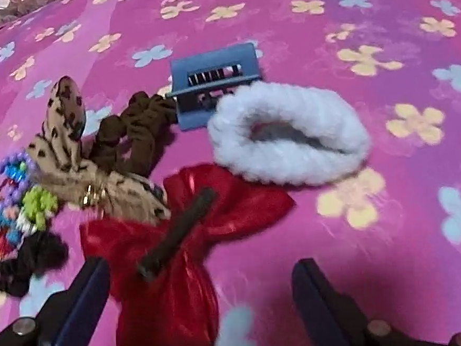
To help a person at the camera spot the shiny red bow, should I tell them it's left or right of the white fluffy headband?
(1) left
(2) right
(1)

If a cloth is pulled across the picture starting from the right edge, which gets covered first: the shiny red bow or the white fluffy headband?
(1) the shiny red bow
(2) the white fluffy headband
(2)

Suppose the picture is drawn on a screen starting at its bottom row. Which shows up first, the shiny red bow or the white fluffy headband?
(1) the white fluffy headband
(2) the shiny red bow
(2)

